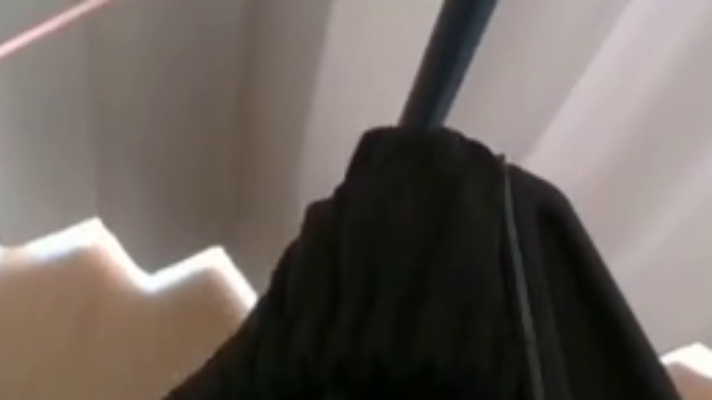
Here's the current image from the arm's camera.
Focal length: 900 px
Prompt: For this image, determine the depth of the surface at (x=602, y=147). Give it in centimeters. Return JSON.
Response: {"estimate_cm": 99.8}

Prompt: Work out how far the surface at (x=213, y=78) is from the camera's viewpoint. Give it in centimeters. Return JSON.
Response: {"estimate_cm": 102.8}

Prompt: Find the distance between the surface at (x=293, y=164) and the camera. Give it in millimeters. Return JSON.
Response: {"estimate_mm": 1058}

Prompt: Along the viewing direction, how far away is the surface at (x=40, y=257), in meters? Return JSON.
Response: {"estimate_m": 1.344}

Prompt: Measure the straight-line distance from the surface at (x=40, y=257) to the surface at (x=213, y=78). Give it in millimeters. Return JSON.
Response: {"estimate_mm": 492}

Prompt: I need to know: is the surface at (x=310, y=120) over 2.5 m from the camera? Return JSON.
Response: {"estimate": false}

